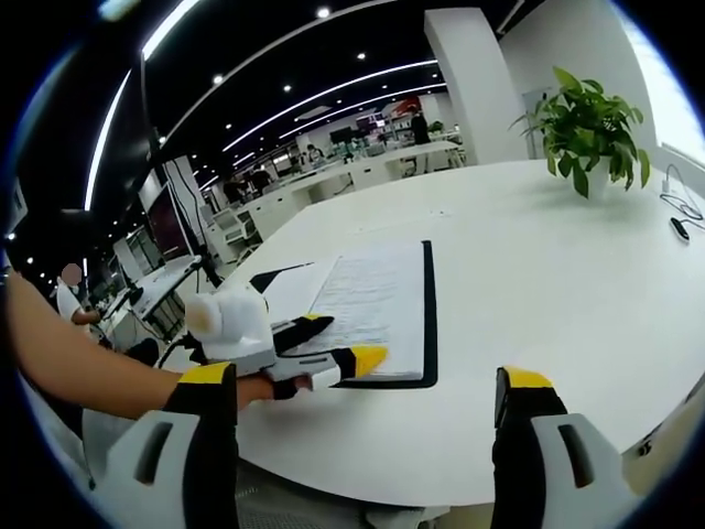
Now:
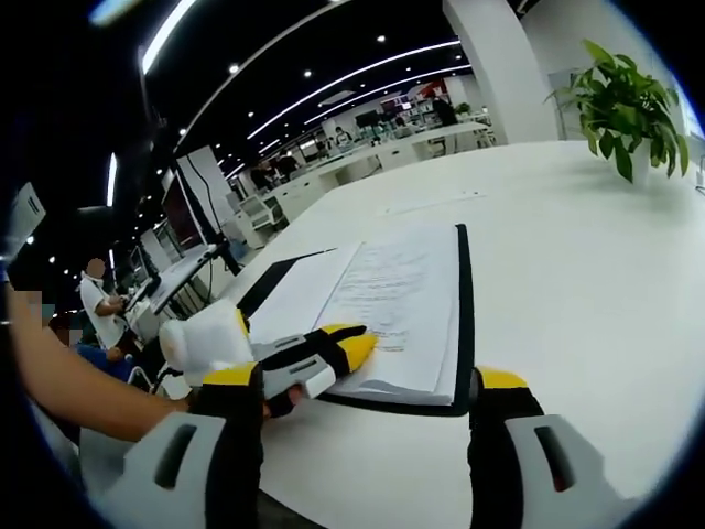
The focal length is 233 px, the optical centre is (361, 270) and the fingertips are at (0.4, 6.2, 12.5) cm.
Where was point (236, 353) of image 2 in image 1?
[262, 330]
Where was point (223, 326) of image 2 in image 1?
[250, 305]
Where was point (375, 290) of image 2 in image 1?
[353, 296]
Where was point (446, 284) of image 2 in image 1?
[414, 291]
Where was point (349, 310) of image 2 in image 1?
[332, 312]
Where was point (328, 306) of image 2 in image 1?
[314, 310]
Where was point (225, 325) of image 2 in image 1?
[252, 304]
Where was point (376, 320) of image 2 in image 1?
[355, 319]
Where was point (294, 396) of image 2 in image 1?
[299, 384]
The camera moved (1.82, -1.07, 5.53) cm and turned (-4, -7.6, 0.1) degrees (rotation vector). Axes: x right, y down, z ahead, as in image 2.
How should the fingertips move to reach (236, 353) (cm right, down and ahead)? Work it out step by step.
Same point in image 1: (262, 330)
Lens distortion: too large to triangulate
Depth ≈ 14.4 cm
Right of the camera ≈ -9.1 cm
Down from the camera ≈ 6.0 cm
Offset = (right, down, depth) - fingertips = (-9.1, 6.0, 14.4) - (0.4, 6.2, 12.5) = (-9.5, -0.2, 1.9) cm
Would closing now pinch that exact spot? no
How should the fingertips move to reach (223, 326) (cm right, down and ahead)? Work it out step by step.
Same point in image 1: (250, 305)
Lens distortion: too large to triangulate
Depth ≈ 14.4 cm
Right of the camera ≈ -10.0 cm
Down from the camera ≈ 4.1 cm
Offset = (right, down, depth) - fingertips = (-10.0, 4.1, 14.4) - (0.4, 6.2, 12.5) = (-10.4, -2.1, 1.9) cm
Would closing now pinch that exact spot? no
